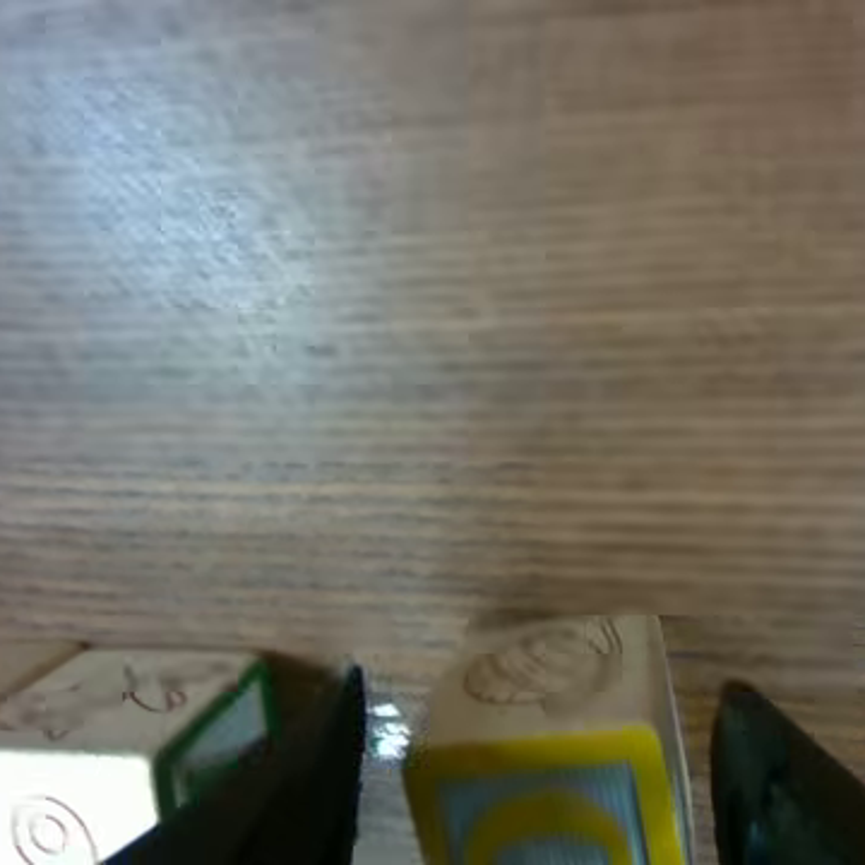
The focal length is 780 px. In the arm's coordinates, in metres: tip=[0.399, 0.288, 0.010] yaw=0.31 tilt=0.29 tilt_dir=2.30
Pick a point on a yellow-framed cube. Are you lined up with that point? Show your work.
Yellow-framed cube: pixel (546, 746)
Spot straight below the gripper: (536, 715)
Offset right in the picture ≈ 0.003 m
Offset up in the picture ≈ 0.007 m (as if seen from straight overhead; perspective puts the point's pixel below the landing spot)
Picture right, in the arm's axes = (cos(yaw), sin(yaw)) = (cos(0.31), sin(0.31)) = (0.952, 0.305)
Picture up, in the arm's axes = (-sin(yaw), cos(yaw)) = (-0.305, 0.952)
Move = offset right × picture right + offset up × picture up = 0.003 × (0.952, 0.305) + 0.007 × (-0.305, 0.952) = (0.001, 0.008) m
Target = tip + move = (0.399, 0.288) + (0.001, 0.008) = (0.400, 0.296) m
Distance to move = √(0.001² + 0.008²) = 0.008 m
Lined up (within 0.02 m)? 0.008 < 0.02, so yes
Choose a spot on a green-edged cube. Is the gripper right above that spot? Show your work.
Green-edged cube: pixel (114, 746)
Spot straight below the gripper: (536, 715)
Offset right in the picture ≈ -0.051 m
Offset up in the picture ≈ -0.004 m
Picture right, in the arm's axes = (cos(yaw), sin(yaw)) = (cos(0.31), sin(0.31)) = (0.952, 0.305)
Picture up, in the arm's axes = (-sin(yaw), cos(yaw)) = (-0.305, 0.952)
Move = offset right × picture right + offset up × picture up = -0.051 × (0.952, 0.305) + (-0.004) × (-0.305, 0.952) = (-0.047, -0.019) m
Target = tip + move = (0.399, 0.288) + (-0.047, -0.019) = (0.352, 0.269) m
Distance to move = √((-0.047)² + (-0.019)²) = 0.051 m
Lined up (within 0.02 m)? 0.051 ≥ 0.02, so no
